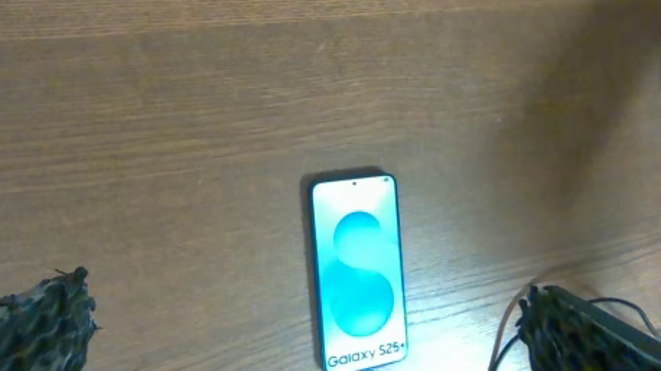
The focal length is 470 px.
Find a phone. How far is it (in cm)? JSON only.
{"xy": [352, 204], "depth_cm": 37.7}
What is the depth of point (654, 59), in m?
0.51
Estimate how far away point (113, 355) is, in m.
0.33
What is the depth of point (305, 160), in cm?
37.6
